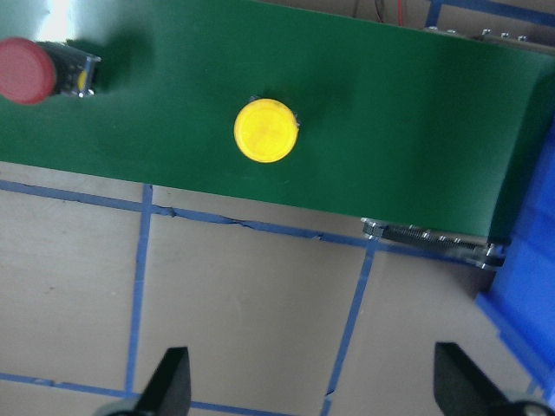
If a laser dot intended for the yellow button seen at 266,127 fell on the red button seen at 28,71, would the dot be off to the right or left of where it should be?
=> Left
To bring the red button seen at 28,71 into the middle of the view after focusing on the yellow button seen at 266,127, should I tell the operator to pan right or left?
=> Left
